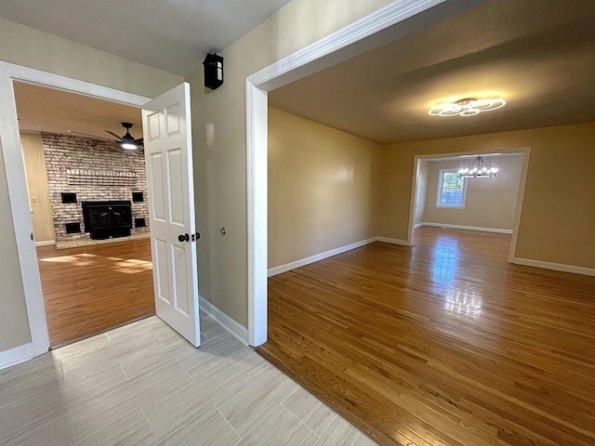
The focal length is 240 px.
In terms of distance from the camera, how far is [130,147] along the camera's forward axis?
445 cm

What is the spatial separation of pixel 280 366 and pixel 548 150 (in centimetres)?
558

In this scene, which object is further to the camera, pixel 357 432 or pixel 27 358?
pixel 27 358

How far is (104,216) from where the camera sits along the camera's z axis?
6.02 m

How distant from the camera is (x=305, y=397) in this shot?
159 cm

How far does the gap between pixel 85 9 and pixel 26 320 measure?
226cm

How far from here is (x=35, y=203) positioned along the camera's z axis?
5.28m

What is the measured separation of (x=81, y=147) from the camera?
18.7ft

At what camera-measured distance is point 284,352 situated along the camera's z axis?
2008 millimetres

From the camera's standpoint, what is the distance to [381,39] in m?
1.20

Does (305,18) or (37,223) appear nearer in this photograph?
(305,18)

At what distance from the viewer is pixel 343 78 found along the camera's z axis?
2.38 m

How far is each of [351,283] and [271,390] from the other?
2.14m

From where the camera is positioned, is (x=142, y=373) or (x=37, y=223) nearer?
(x=142, y=373)

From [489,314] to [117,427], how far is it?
3.42 m

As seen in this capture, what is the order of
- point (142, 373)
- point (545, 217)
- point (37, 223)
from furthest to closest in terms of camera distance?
point (37, 223)
point (545, 217)
point (142, 373)

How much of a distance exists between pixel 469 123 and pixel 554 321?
299cm

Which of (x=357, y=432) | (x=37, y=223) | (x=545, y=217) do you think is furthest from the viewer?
(x=37, y=223)

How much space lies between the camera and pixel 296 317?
2586 millimetres

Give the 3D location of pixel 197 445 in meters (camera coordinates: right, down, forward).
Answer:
(-0.53, 1.18, 1.27)

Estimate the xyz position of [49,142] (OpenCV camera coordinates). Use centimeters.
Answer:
(-545, -177, 529)

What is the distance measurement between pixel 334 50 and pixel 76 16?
5.76ft

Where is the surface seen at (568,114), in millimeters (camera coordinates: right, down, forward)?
(3868, -1546, 3432)
